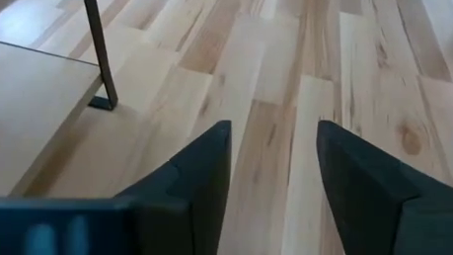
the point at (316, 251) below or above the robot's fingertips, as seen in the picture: below
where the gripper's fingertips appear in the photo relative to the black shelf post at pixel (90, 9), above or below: below
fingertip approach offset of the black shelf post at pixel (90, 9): 4.6 in
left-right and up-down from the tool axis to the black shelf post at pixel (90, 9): left by 4.6 in, up by 1.1 in
